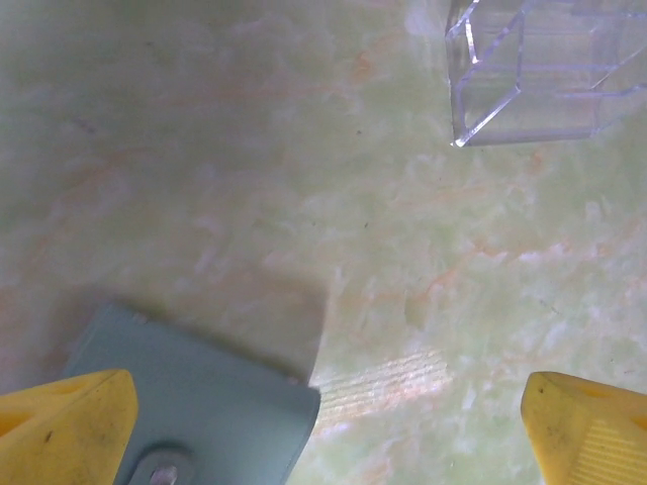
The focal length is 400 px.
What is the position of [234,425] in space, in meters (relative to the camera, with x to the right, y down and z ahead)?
(-0.038, 0.078, 0.168)

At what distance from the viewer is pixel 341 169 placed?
0.660 feet

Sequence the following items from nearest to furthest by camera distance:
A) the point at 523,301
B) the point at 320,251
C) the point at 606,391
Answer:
the point at 606,391 → the point at 320,251 → the point at 523,301

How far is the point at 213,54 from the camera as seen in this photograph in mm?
180

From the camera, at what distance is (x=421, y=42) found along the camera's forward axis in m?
0.212

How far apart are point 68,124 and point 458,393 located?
23.9 centimetres

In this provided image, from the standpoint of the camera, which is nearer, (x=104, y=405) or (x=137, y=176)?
(x=104, y=405)

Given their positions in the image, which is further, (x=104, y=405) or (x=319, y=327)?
(x=319, y=327)

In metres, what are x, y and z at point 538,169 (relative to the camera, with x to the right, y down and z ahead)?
(0.131, -0.044, 0.240)

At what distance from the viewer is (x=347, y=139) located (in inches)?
7.93

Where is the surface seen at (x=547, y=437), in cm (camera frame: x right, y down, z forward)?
(4.8, 4.2, 8.4)

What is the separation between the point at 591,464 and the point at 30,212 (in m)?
0.198

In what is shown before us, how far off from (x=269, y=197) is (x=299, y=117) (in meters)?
0.042

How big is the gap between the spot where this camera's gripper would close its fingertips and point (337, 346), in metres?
0.113

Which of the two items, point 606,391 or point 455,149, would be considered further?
point 455,149

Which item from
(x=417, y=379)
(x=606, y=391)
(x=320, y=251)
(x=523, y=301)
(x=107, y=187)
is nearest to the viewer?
(x=606, y=391)

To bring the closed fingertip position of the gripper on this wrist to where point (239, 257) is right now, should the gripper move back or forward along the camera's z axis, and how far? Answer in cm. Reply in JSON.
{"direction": "forward", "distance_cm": 9.2}

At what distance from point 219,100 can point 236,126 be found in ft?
0.044

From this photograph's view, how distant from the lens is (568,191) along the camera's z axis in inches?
9.79

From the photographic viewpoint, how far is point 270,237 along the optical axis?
192 mm

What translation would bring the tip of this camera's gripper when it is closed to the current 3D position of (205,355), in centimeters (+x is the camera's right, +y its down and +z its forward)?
(-5.2, 1.9, 7.5)

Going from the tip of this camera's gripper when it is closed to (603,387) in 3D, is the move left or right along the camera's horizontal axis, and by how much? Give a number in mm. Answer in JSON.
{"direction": "right", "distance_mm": 55}

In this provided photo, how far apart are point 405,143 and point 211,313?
0.431 feet

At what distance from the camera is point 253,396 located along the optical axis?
0.171m

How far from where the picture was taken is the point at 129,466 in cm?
15.7

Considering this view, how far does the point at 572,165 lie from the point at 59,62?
281mm

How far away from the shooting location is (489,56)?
22.5 centimetres
